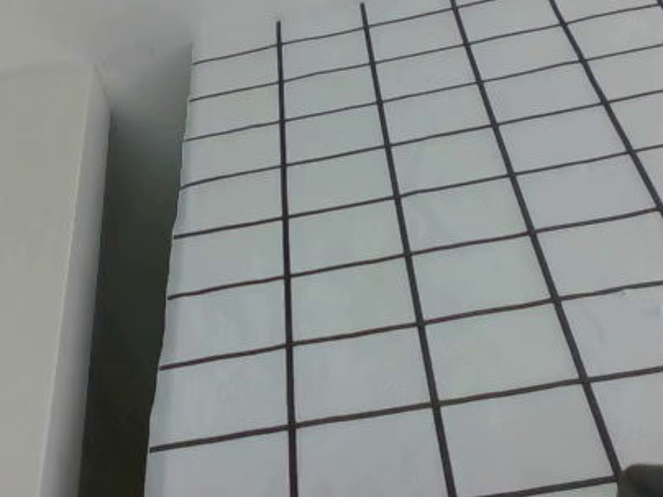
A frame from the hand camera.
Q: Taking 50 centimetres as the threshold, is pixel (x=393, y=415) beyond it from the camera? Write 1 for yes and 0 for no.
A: 0
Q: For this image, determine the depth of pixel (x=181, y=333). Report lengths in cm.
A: ~41.0 centimetres.
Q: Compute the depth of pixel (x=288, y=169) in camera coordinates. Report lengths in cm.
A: ~48.9 centimetres.
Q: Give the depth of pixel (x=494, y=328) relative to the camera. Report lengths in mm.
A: ~378 millimetres.
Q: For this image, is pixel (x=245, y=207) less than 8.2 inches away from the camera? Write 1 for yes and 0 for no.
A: 0
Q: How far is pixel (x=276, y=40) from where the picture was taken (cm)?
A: ~59.9 centimetres.
